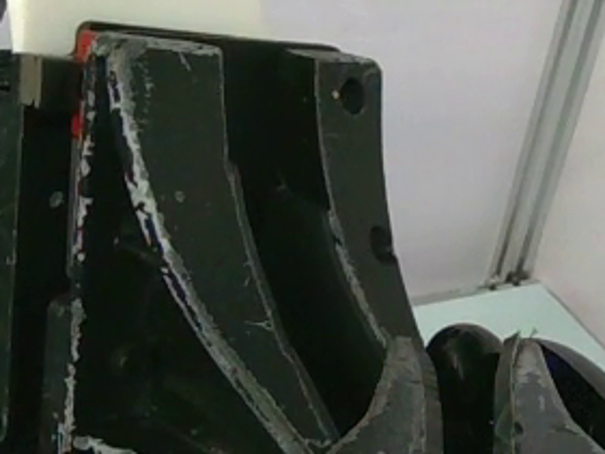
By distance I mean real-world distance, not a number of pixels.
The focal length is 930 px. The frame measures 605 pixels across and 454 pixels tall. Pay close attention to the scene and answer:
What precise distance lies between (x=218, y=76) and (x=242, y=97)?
0.020 meters

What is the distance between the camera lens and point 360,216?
0.194 m

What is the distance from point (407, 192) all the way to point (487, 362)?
736 mm

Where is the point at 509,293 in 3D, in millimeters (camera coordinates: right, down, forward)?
(203, 65, 890)

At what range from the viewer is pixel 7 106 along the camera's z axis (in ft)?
0.600

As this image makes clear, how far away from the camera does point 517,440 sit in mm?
97

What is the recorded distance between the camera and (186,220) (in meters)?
0.166

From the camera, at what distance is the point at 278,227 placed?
198mm

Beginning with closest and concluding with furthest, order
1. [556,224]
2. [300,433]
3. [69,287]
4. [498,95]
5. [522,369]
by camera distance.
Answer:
[522,369] → [300,433] → [69,287] → [498,95] → [556,224]

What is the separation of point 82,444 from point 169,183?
54 millimetres

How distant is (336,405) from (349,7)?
584 mm

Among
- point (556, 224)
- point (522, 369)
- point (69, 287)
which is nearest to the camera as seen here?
point (522, 369)

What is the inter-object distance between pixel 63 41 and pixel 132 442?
76mm

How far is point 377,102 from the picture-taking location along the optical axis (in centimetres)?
20.2

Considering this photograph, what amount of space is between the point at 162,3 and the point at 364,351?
80mm

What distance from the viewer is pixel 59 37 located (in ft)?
0.600

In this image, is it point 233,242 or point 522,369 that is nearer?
point 522,369

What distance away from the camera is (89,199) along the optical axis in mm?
173

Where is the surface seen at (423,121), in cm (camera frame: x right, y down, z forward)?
(10.8, -9.3, 82.1)

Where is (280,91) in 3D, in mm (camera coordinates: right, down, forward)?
(-4, -28, 196)

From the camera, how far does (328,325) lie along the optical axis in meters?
0.190

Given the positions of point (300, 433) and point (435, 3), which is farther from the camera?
point (435, 3)

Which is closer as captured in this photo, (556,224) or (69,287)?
(69,287)
